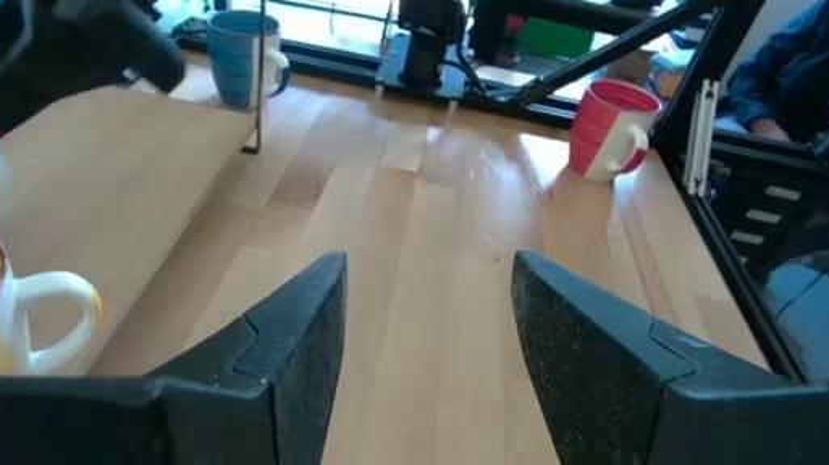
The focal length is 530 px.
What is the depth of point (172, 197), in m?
0.443
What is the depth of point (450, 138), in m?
0.689
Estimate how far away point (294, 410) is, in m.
0.067
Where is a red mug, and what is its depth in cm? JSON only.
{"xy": [618, 110], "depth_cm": 58.4}
